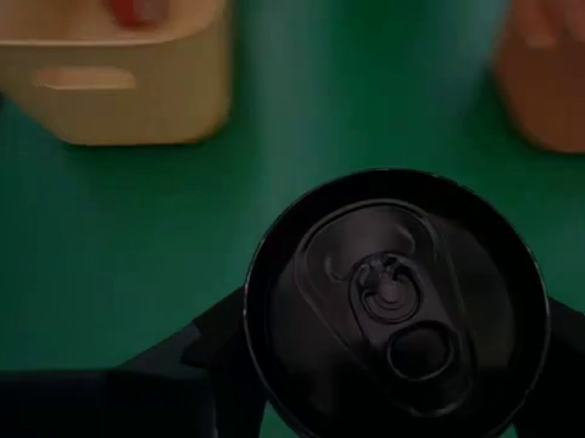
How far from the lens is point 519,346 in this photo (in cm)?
7.4

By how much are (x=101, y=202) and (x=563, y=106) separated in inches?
14.83

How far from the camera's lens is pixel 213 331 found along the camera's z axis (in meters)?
0.07

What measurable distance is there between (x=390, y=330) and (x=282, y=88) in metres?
0.35

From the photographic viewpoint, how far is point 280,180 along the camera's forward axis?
0.34 meters

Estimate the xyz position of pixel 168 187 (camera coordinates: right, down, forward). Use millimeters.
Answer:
(-101, -26, 341)

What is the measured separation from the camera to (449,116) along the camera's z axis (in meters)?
0.36

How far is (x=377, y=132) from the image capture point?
14.13 inches

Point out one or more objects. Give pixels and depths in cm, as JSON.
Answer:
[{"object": "can", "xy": [394, 303], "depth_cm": 7.8}]

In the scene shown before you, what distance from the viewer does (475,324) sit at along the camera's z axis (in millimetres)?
75

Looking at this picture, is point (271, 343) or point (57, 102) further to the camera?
point (57, 102)

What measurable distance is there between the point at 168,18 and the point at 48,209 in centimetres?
23.8

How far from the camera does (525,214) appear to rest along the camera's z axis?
0.31 metres

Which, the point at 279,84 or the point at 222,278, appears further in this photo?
the point at 279,84

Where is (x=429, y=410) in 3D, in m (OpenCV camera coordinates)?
(0.025, 0.035, 0.069)

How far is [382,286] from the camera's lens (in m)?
0.08

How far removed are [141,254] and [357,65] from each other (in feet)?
0.89

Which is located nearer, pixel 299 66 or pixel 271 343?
pixel 271 343
